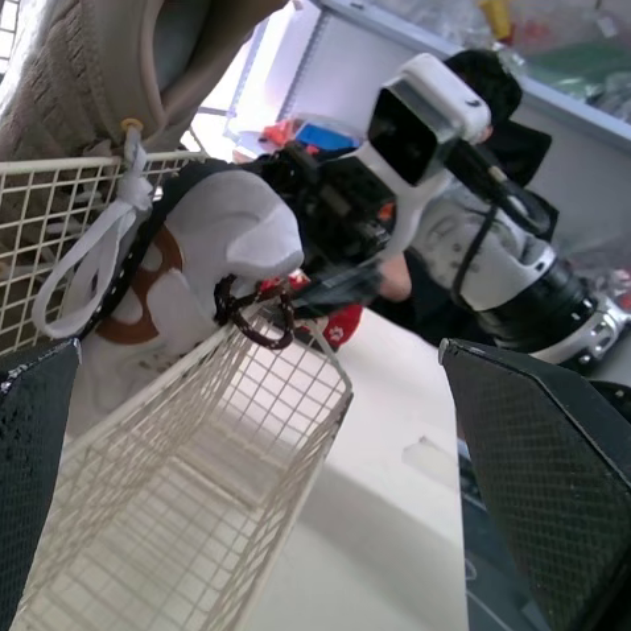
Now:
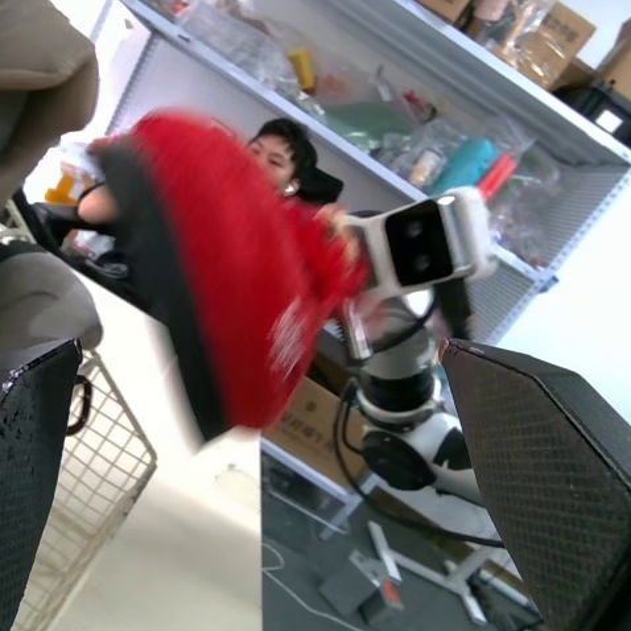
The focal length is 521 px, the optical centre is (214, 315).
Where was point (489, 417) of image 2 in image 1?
on the gripper
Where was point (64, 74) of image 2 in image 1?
out of view
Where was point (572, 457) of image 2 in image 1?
on the gripper
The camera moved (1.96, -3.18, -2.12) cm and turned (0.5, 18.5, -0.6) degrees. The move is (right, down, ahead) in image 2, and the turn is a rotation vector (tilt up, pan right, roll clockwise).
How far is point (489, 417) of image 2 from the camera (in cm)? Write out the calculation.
Match in image 1: it moves with the camera, so can't triangulate
Estimated depth ≈ 8.6 cm
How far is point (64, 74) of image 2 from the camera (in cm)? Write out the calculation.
Match in image 1: out of view, so can't triangulate
Estimated depth ≈ 18.6 cm
